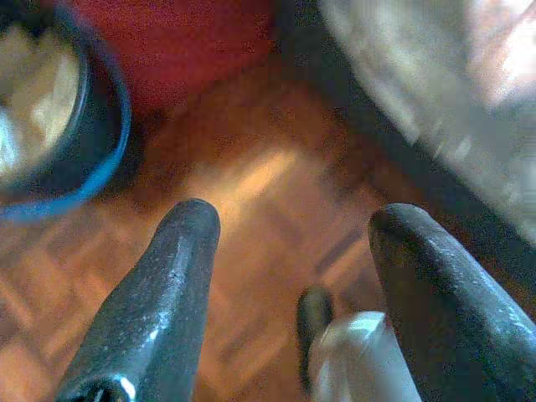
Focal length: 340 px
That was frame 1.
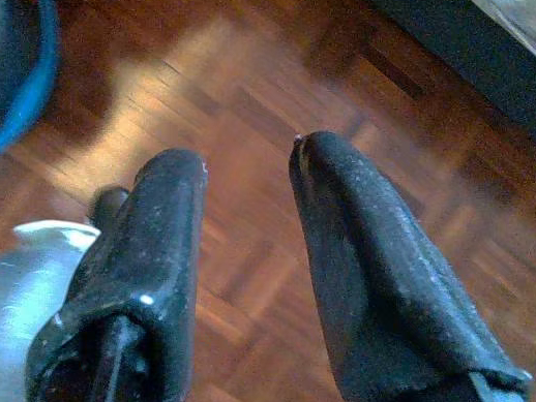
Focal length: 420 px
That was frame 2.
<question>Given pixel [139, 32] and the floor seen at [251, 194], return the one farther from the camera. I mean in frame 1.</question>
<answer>The floor seen at [251, 194]</answer>
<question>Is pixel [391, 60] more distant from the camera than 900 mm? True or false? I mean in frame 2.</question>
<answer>False</answer>
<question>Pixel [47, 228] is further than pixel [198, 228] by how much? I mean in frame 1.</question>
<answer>~604 mm</answer>
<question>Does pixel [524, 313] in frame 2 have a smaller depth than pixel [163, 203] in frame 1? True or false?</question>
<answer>False</answer>
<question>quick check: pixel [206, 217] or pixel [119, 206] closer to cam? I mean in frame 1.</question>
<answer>Pixel [206, 217]</answer>
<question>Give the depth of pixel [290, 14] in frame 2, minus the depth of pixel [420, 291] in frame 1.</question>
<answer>551 mm</answer>
